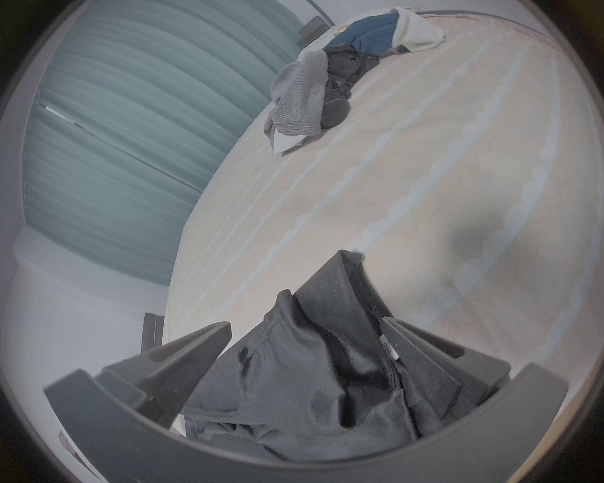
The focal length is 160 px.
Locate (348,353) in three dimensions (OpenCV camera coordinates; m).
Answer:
(0.036, 0.085, 0.107)

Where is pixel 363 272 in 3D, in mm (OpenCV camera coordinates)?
(53, 26, 131)

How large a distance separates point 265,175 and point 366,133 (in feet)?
0.741

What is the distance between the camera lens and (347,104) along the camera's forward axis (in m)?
0.223

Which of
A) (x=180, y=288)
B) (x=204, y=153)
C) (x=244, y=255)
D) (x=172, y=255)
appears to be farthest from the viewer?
(x=172, y=255)

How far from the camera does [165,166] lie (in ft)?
3.626

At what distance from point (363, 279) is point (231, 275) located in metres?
0.246

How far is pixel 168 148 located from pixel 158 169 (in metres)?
0.226

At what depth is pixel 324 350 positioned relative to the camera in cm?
11.9

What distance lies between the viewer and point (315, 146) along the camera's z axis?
0.252 m

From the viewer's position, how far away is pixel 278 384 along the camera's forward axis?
13.7 centimetres

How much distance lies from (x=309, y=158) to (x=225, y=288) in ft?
0.916

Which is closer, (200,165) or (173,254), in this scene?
(200,165)

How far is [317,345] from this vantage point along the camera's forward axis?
0.408ft

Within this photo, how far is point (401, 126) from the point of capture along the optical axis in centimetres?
15.0

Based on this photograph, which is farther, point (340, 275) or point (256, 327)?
point (256, 327)

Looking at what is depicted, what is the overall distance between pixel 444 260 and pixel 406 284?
3.2cm

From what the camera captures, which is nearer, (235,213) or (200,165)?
(235,213)

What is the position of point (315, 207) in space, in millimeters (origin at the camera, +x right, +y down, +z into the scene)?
(17, -42, 200)

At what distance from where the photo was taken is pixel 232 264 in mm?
301

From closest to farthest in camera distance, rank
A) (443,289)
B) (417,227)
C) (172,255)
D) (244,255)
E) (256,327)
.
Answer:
1. (443,289)
2. (417,227)
3. (256,327)
4. (244,255)
5. (172,255)

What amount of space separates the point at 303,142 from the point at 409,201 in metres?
0.246

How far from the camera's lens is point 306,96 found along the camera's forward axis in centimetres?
21.0
